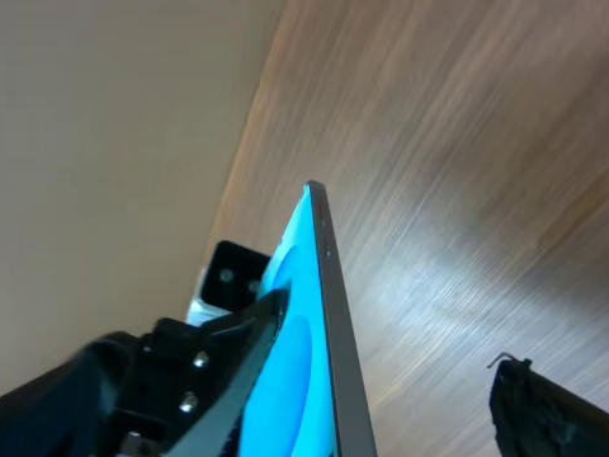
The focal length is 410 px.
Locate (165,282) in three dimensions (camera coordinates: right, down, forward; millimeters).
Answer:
(-248, 96, 729)

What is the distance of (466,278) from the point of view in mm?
383

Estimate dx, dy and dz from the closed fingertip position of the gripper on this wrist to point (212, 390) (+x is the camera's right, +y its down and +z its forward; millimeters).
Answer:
(-33, 28, 63)

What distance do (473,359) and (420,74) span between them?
27.2 centimetres

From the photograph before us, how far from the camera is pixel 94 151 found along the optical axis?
1.534ft

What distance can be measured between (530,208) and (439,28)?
0.17m

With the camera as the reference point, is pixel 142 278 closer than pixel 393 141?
No

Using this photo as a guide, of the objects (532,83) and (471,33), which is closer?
(532,83)

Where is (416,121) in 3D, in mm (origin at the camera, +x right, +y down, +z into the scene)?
(107, -102, 393)

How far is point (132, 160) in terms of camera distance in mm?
508

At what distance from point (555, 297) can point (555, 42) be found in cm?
19.4

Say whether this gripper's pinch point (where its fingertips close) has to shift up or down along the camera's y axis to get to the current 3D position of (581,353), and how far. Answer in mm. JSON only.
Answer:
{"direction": "down", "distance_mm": 63}

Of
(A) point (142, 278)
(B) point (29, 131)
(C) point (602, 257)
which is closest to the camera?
(C) point (602, 257)

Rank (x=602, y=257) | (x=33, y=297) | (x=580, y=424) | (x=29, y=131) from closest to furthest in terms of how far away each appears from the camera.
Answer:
(x=580, y=424) → (x=602, y=257) → (x=29, y=131) → (x=33, y=297)

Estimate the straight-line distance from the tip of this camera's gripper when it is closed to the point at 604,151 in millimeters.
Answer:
303

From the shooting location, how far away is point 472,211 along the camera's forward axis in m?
0.37

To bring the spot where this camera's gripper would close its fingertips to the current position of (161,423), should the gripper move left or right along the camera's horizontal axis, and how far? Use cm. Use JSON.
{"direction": "left", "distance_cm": 5.6}

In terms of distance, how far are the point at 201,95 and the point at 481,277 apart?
0.38m

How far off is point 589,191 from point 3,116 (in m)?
0.51

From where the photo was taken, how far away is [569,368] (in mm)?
332

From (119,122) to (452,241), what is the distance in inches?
14.96

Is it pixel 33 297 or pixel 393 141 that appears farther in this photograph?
pixel 33 297

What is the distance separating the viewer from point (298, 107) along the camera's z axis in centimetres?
50.3

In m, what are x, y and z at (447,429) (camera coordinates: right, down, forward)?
(0.147, 0.207, 0.425)

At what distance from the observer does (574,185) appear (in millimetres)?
308

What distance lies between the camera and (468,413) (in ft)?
1.33

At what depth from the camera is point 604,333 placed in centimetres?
31.0
